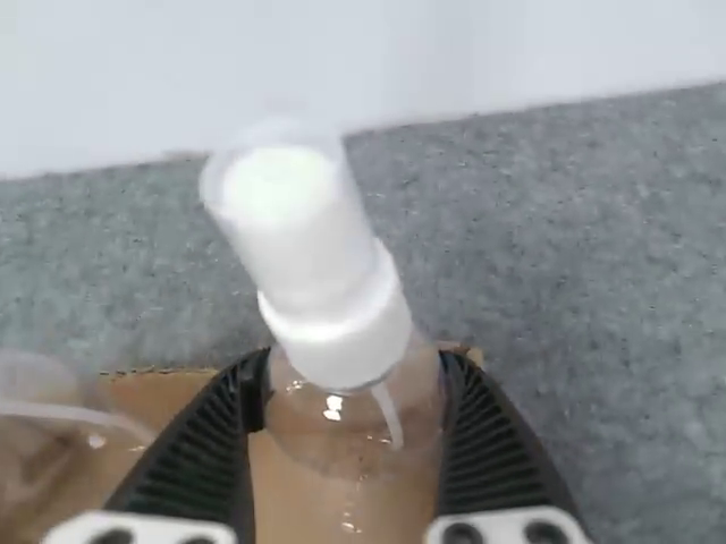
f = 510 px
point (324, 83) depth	30.4 cm
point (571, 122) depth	32.7 cm
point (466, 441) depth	9.7 cm
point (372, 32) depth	28.3 cm
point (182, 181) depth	33.4 cm
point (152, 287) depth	30.2 cm
